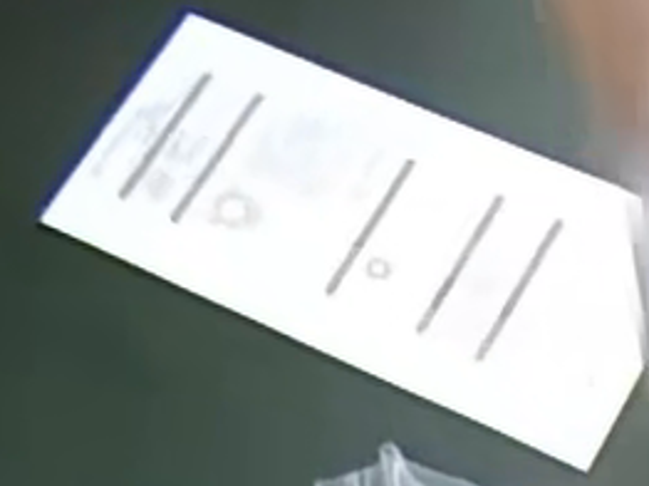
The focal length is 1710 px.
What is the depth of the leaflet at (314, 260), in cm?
33.0
